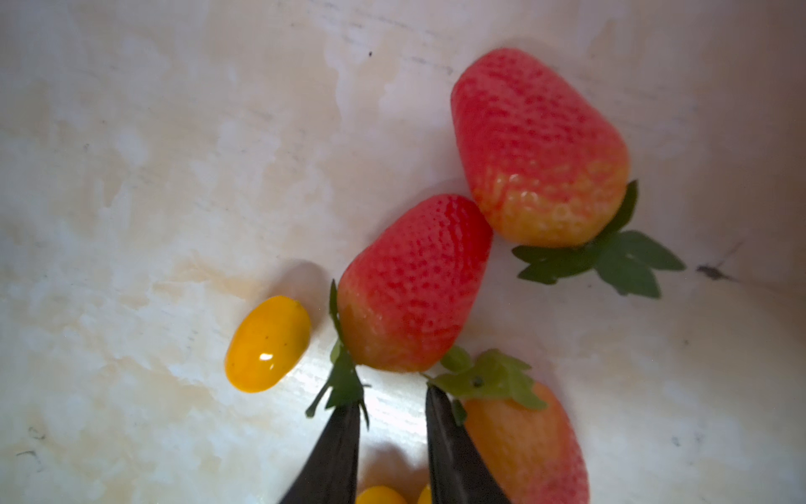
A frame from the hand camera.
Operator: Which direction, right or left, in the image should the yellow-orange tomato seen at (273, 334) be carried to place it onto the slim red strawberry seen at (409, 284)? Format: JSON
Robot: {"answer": "right"}
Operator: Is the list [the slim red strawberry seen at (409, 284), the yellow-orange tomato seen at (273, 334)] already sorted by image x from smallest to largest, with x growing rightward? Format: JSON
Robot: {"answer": "no"}
